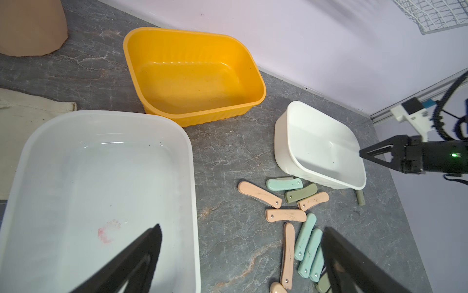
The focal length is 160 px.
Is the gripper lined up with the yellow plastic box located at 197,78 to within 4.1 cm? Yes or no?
no
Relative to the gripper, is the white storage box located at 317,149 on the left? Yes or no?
no
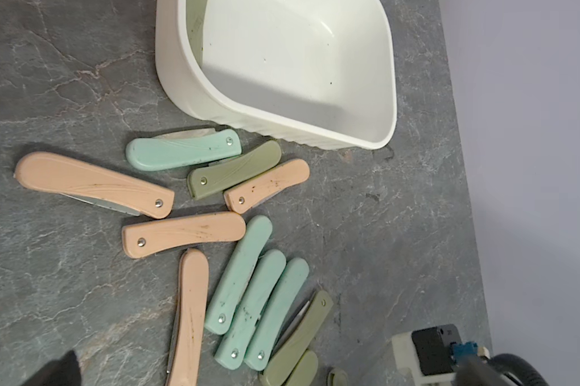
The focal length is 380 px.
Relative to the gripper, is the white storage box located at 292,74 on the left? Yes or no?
no
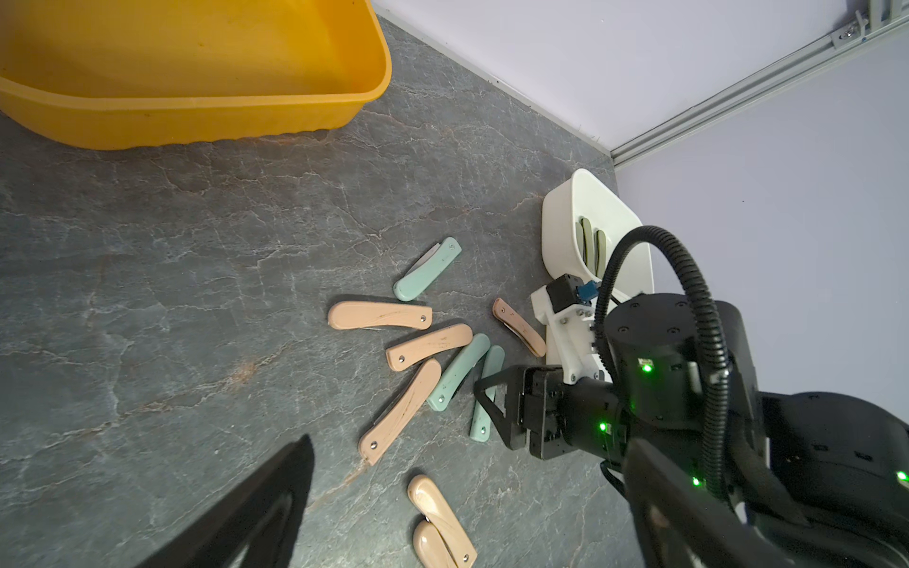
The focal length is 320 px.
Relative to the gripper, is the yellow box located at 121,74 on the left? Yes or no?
yes
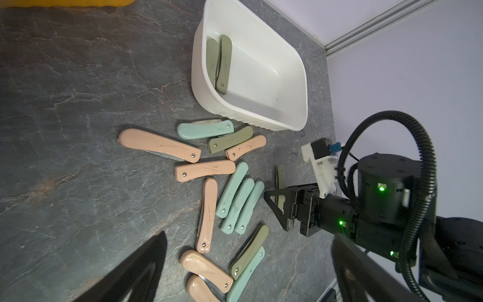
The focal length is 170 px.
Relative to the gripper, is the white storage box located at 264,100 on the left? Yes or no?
no
